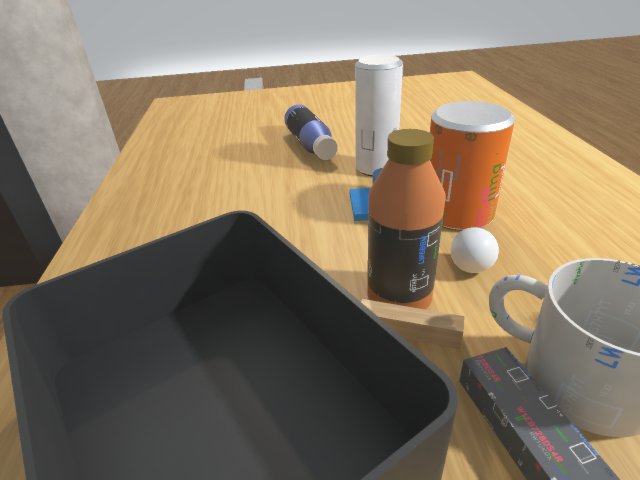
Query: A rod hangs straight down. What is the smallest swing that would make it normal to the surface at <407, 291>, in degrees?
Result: 90°
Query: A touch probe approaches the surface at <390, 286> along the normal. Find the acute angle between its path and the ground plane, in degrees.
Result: 0°
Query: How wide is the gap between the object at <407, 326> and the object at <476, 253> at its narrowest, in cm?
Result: 6 cm
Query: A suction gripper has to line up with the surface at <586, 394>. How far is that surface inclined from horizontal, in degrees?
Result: 89°
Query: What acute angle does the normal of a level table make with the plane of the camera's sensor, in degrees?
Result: 35°
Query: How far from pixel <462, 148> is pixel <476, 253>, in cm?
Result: 10 cm
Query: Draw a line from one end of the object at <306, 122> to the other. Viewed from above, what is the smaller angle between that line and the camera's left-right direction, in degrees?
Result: 70°
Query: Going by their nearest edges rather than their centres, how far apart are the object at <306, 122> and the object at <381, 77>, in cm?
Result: 3 cm
